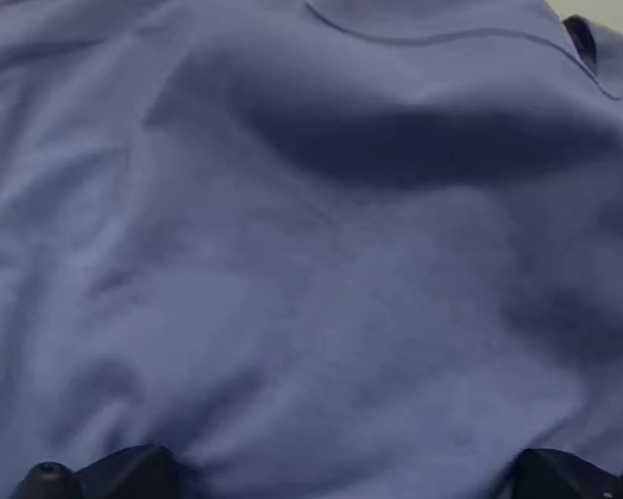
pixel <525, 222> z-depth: 6.2 inches
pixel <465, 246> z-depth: 6.2 inches
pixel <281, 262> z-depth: 6.2 inches
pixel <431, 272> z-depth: 6.0 inches
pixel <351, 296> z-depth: 5.9 inches
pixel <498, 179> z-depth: 6.4 inches
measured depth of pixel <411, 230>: 6.3 inches
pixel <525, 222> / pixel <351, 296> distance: 2.9 inches
